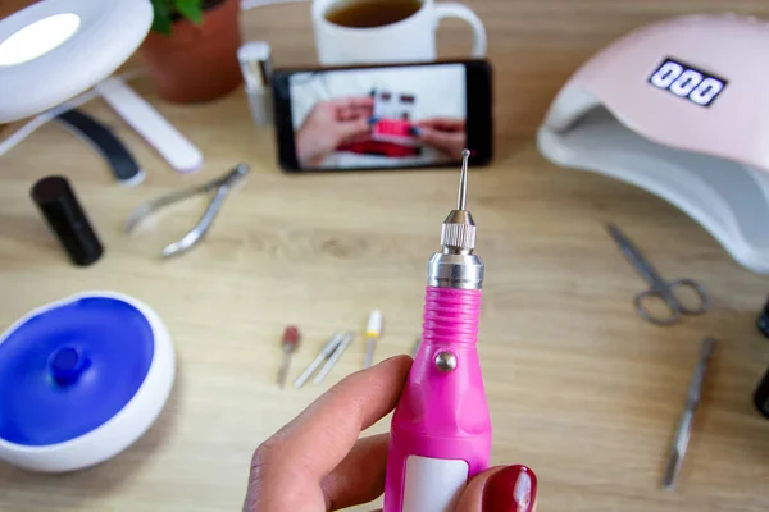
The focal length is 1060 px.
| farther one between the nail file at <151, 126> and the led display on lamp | the nail file |
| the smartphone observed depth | 0.718 metres |
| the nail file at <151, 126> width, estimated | 0.020 metres |
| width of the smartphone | 0.069 metres |
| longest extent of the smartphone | 0.145 metres |
